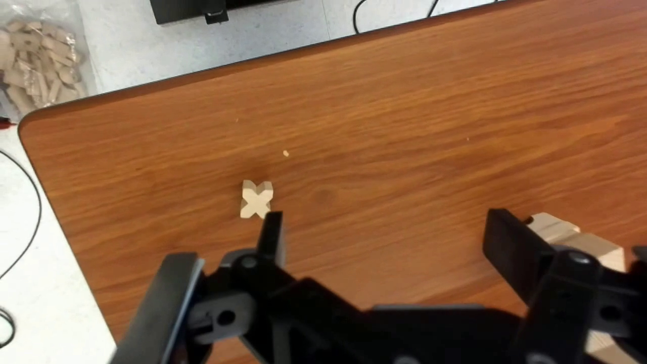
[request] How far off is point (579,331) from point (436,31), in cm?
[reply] Best guess: 28.1cm.
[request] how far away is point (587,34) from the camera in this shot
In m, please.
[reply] Around 0.334m.
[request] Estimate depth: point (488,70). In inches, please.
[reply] Close to 12.9in.
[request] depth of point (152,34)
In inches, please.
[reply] I'd say 36.0in.
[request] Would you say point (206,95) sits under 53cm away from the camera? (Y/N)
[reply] Y.
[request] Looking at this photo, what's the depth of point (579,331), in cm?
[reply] It's 7.9cm away.
